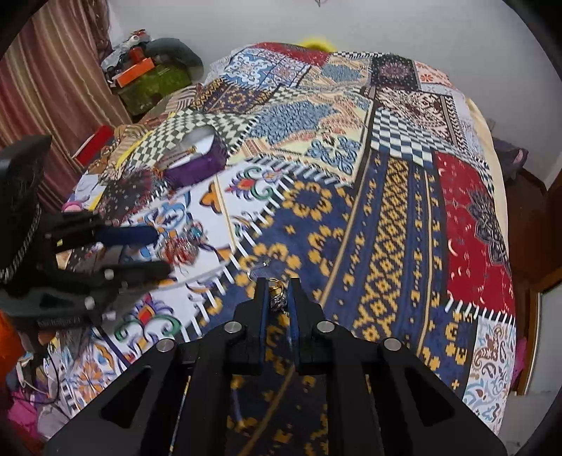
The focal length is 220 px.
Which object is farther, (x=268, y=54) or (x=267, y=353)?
(x=268, y=54)

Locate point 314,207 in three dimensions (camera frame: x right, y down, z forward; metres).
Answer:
(0.033, -0.020, 0.175)

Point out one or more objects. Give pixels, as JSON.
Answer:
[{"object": "ring", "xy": [278, 296]}]

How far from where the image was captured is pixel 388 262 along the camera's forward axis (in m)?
0.143

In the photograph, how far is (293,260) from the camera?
0.470 feet

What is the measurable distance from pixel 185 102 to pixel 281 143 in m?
0.942

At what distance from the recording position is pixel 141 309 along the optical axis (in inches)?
4.82

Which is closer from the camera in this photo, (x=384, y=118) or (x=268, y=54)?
(x=384, y=118)

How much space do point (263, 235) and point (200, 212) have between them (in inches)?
2.65

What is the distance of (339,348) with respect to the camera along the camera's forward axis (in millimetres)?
68

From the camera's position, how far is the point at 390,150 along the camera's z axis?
8.71 inches

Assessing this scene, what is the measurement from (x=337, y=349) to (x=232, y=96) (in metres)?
0.537

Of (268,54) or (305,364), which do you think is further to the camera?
(268,54)

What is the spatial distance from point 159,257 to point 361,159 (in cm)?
21.9

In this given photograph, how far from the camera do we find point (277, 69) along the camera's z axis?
46.6 cm

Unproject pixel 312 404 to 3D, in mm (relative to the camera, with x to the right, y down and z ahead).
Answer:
(19, 87, 83)

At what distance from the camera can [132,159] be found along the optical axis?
13.97 inches

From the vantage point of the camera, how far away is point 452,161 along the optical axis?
0.201 meters
